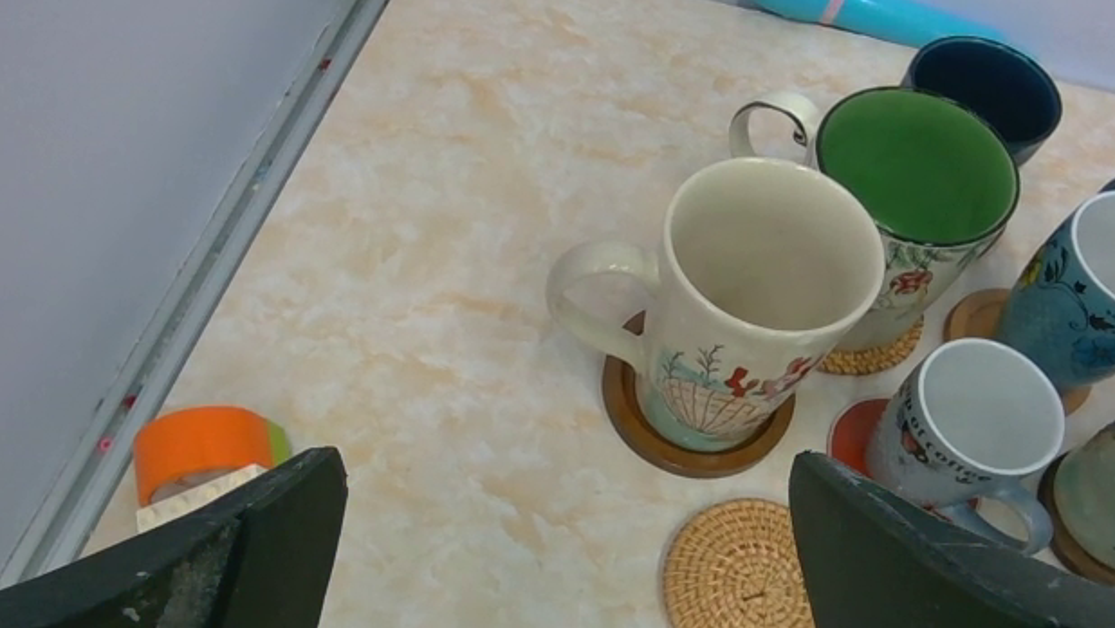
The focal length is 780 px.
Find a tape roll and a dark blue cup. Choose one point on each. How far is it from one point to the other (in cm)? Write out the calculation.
Tape roll: pixel (201, 443), depth ≈ 36.2 cm
Dark blue cup: pixel (971, 69), depth ≈ 47.2 cm
Offset across the image ≈ 47.2 cm
Depth offset = 47.2 - 36.2 = 11.0 cm
Straight-line distance = sqrt(offset across the image^2 + depth offset^2) = sqrt(47.2^2 + 11.0^2) = 48.5 cm
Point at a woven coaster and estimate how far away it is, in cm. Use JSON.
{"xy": [731, 580], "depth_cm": 39.5}
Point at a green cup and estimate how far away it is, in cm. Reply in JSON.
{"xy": [912, 154], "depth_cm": 41.7}
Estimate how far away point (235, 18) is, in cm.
50.5
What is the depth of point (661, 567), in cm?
40.2
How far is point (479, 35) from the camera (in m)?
0.579
